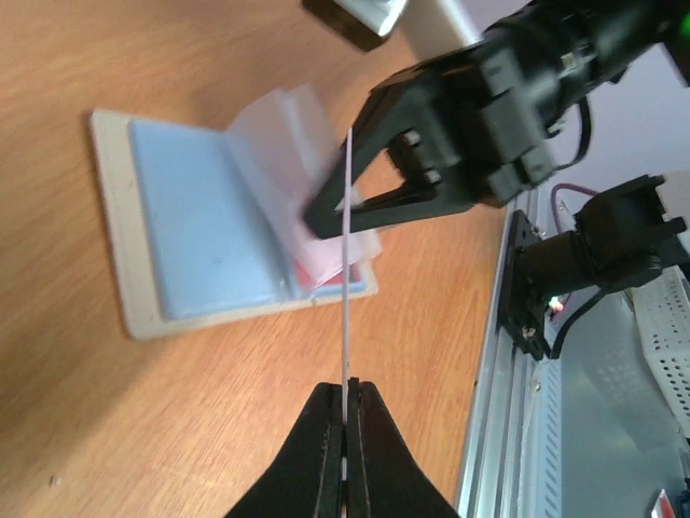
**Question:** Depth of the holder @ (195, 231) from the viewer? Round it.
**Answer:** Roughly 8in

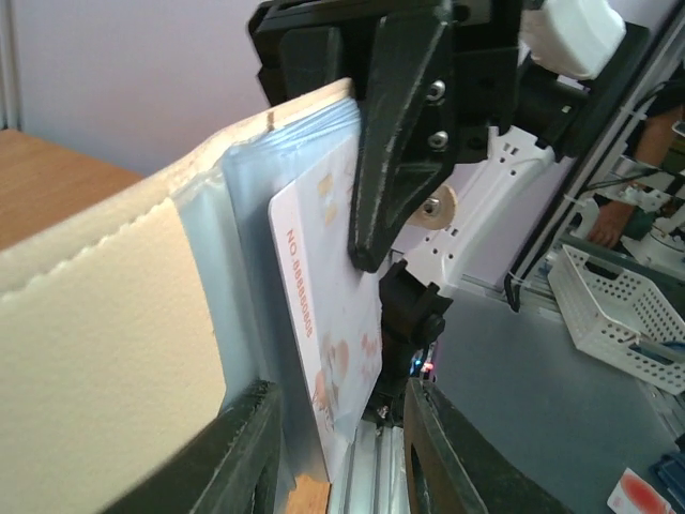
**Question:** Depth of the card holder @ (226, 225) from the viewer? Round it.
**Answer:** Roughly 3in

